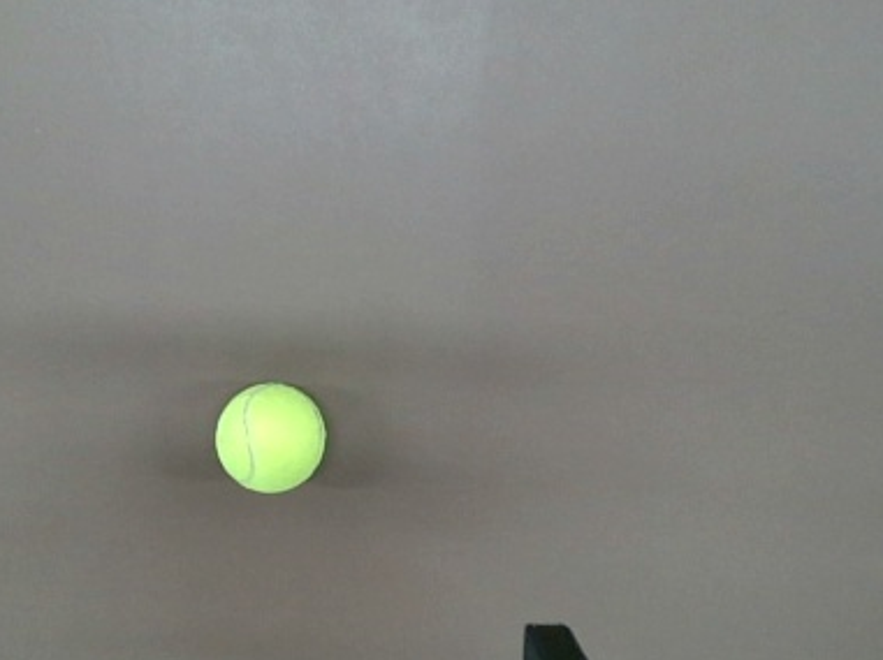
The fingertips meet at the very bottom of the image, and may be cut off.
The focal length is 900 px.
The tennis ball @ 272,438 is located 33.9 cm from the end effector's fingertips.
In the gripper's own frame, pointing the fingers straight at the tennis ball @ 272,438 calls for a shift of 1.6 cm to the left and 4.3 cm down.
